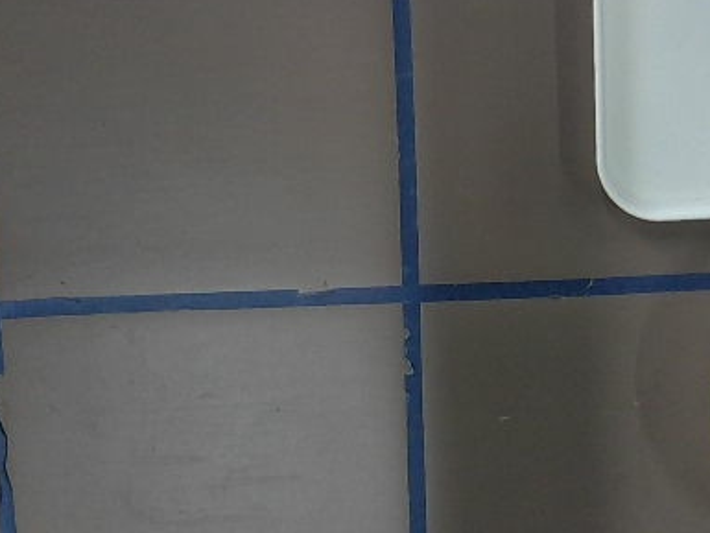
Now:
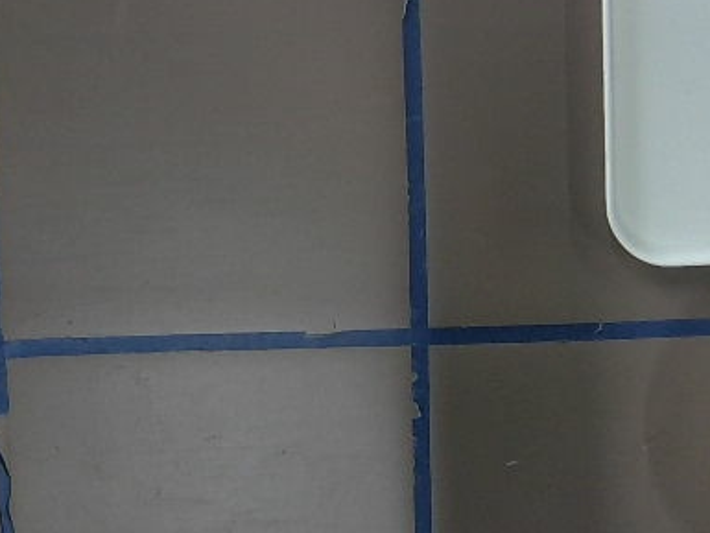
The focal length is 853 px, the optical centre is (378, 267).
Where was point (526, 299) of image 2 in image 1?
[517, 255]
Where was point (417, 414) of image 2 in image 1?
[410, 370]
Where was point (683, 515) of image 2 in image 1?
[674, 468]
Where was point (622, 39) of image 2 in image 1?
out of view
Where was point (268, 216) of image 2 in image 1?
[258, 175]
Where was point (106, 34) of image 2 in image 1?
out of view
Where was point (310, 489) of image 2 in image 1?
[304, 446]
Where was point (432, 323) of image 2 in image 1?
[424, 280]
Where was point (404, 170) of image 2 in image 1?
[394, 127]
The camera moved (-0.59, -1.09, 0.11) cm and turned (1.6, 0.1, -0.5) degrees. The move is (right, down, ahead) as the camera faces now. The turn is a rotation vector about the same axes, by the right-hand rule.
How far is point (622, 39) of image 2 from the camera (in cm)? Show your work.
In image 1: out of view, so can't triangulate
Depth by eye ≈ 46.6 cm
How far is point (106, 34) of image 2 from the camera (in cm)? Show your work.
In image 1: out of view, so can't triangulate
Depth by eye ≈ 47.2 cm
